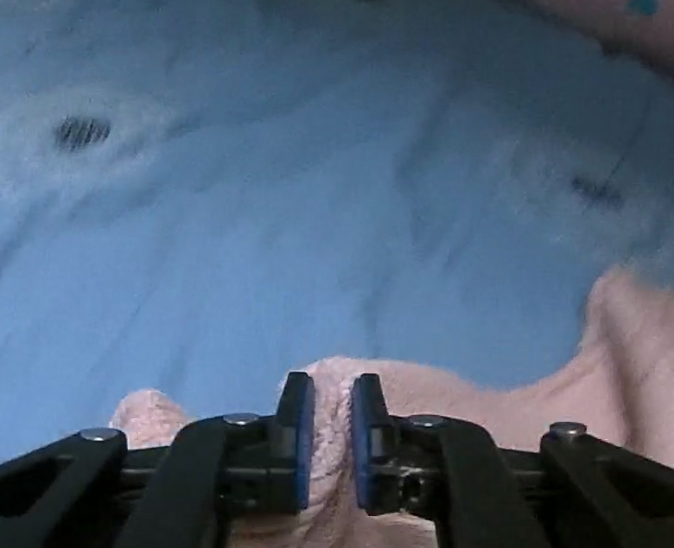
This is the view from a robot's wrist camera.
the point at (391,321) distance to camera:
34.8cm.
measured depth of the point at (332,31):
61.6cm.
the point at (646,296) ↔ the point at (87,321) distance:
33.4cm.
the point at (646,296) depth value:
38.6cm.
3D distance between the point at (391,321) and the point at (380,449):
24.4cm.
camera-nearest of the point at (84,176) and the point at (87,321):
The point at (87,321).
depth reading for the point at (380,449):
10.6cm.
